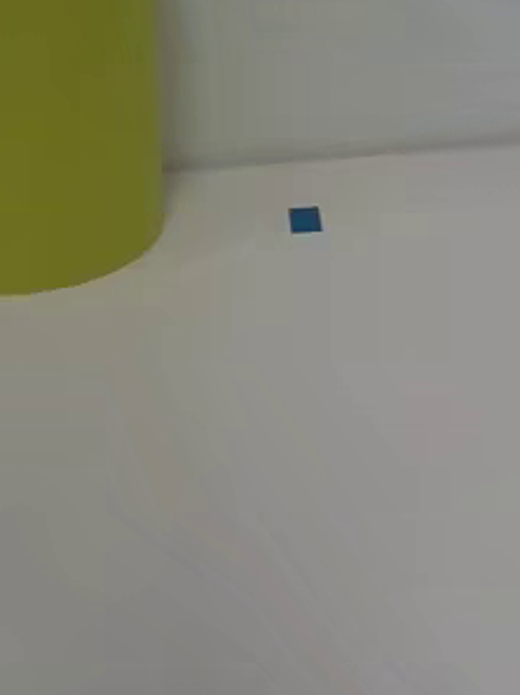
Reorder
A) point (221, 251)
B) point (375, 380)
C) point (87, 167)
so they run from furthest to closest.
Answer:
point (221, 251) → point (87, 167) → point (375, 380)

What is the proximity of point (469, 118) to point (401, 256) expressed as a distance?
18.8 cm

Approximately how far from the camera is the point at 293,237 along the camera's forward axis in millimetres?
554

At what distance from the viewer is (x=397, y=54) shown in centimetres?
63.5

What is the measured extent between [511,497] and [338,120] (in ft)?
1.244

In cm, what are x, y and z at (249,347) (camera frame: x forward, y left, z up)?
(44.7, 0.5, 0.0)

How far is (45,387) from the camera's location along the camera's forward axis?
42.4cm

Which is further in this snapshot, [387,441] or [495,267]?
[495,267]

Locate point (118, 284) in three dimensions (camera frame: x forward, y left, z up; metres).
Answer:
(0.513, 0.079, 0.035)

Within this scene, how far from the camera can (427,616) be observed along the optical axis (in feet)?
0.973

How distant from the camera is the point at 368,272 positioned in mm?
509

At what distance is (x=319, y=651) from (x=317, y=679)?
1.1 centimetres

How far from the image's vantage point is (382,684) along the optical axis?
0.274m

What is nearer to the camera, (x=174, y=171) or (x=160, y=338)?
(x=160, y=338)

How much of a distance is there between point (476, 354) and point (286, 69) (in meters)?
0.292

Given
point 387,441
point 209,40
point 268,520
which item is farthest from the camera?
point 209,40

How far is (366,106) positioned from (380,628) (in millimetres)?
443

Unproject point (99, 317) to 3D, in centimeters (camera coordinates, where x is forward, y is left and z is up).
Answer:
(48.1, 8.4, 1.6)

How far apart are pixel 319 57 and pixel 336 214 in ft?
0.413

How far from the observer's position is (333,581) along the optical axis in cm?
31.1

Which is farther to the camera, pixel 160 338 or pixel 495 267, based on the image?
pixel 495 267

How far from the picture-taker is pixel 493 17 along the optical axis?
626mm

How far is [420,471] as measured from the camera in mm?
359
